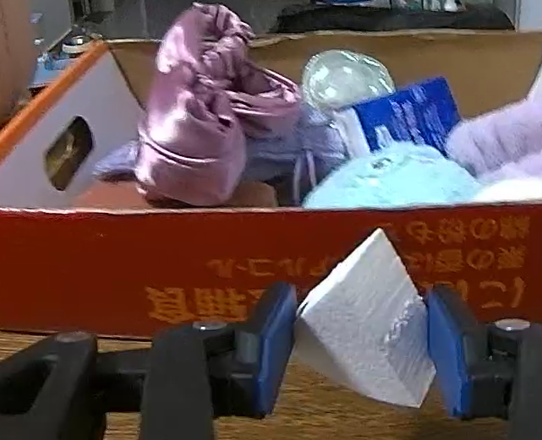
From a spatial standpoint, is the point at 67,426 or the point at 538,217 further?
the point at 538,217

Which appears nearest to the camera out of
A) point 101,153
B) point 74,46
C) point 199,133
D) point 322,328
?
point 322,328

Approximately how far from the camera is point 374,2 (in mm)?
2569

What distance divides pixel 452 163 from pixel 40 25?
2.976m

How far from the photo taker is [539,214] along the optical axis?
220 mm

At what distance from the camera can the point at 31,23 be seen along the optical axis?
486 mm

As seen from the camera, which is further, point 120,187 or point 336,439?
point 120,187

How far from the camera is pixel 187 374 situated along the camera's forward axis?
0.295ft

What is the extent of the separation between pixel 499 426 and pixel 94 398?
173 millimetres

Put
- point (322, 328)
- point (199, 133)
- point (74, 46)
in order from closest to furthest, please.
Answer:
point (322, 328) → point (199, 133) → point (74, 46)

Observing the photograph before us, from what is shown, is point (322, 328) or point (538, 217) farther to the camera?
point (538, 217)

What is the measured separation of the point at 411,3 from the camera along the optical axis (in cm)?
232.9

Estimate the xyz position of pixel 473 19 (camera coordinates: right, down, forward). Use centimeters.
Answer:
(36.5, -36.5, 107.2)

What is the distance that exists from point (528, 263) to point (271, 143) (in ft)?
0.508

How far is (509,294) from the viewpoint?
0.801ft

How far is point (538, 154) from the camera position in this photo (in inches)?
10.16

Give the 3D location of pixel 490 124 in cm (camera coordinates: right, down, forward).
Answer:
(10.0, -4.3, 27.5)

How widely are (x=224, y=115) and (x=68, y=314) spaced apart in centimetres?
11.6

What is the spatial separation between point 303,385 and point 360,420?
0.094 ft

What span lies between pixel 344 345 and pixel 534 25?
1.830m

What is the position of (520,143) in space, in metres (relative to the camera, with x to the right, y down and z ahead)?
(0.110, -0.033, 0.264)

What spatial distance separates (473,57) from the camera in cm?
41.5

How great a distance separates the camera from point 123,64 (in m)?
0.441
